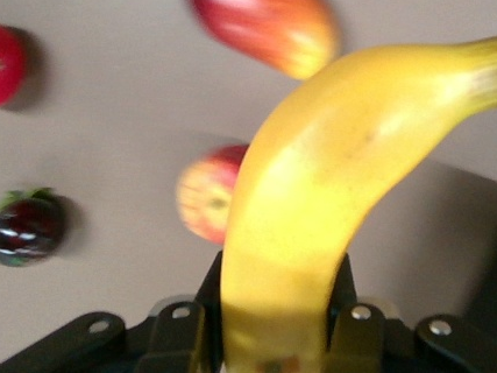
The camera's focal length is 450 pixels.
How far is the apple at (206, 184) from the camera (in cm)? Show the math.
Actual span ≈ 6.0 cm
Edge pixels: (194, 233), (215, 151)
Span in pixels = √((215 − 194)² + (233 − 151)²) = 85 px
Distance = focal length × actual span ÷ span in pixels = 450 × 6.0 ÷ 85 = 31.8 cm
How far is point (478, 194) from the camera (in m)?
0.346
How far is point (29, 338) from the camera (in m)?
0.447
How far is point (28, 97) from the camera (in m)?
0.393
